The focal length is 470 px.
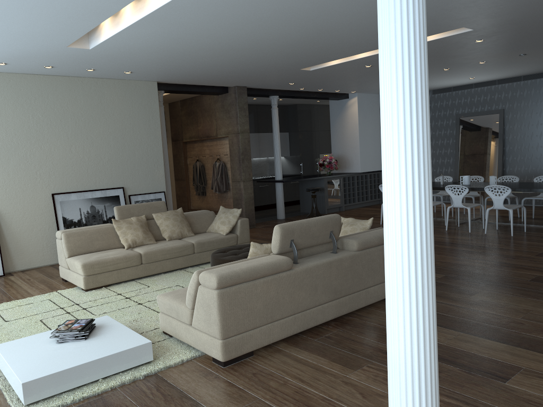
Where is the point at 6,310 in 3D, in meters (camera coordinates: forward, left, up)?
(5.16, 2.91, -1.17)

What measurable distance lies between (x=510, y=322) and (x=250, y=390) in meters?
2.36

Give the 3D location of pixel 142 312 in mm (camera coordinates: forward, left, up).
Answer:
(4801, 1318, -1113)

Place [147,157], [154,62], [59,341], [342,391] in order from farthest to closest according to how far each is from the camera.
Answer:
[147,157]
[154,62]
[59,341]
[342,391]

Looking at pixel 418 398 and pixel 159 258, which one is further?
pixel 159 258

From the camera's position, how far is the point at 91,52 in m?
6.10

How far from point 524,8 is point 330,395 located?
15.7ft

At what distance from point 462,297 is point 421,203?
3.57 m

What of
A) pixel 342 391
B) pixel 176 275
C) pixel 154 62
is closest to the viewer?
pixel 342 391

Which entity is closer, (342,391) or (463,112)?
(342,391)

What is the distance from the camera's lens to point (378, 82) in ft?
34.3

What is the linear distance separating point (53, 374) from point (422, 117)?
113 inches

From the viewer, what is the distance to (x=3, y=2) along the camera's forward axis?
13.4 feet

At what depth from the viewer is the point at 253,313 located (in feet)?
11.8

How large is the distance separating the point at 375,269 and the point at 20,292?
4.42 meters

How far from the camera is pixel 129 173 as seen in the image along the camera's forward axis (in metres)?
8.29

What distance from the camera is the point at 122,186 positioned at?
324 inches

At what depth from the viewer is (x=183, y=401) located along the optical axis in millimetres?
3019

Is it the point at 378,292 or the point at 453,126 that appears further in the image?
the point at 453,126

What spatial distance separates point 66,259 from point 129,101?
3283 millimetres

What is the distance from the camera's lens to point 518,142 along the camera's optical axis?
433 inches

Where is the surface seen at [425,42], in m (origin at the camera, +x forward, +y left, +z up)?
(1.57, -0.51, 0.54)

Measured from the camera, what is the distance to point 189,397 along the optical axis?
307 cm
